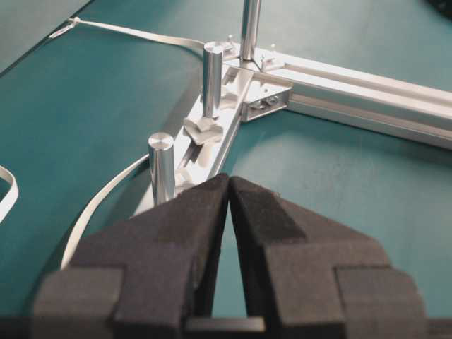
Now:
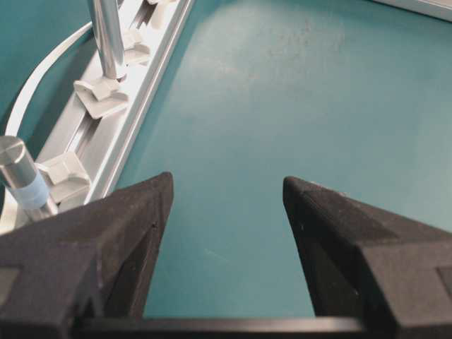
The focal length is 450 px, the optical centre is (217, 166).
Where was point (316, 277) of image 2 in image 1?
on the gripper
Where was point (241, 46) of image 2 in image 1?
[277, 180]
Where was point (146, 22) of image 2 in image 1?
[195, 160]
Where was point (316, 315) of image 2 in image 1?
on the gripper
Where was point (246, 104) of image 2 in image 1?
hidden
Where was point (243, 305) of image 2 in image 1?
out of view
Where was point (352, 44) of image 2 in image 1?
[380, 178]
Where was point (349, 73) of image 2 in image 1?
[380, 205]
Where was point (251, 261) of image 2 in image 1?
out of view
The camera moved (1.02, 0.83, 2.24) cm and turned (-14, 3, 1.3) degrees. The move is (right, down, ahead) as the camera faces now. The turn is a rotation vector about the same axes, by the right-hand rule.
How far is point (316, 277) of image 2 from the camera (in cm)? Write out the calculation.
Match in image 1: it moves with the camera, so can't triangulate
Estimated depth ≈ 12.6 cm
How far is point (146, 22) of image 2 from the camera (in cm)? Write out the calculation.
Match in image 1: (195, 160)
Lens distortion: small
Without the rotation = (195, 160) rotated by (14, -3, -1.3) degrees = (169, 48)
Parallax in y = 48 − 22 = 26 px
Pixels from centre = 48 − 166 = -118 px
Depth = (focal length × move down − pixels from centre × move ahead) / parallax = (450 × 0.83 − (-118) × 2.24) / 26 = (373.5 − (-264.32)) / 26 = 637.82 / 26 = 24.5 cm
